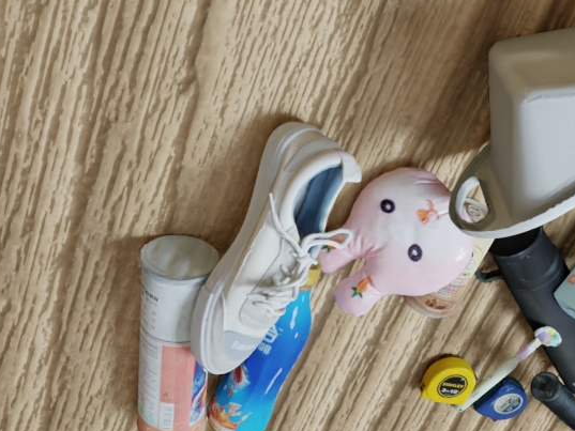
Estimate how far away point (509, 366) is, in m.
1.073
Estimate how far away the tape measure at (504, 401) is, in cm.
114.8
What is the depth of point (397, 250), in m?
0.903
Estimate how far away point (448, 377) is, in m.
1.088
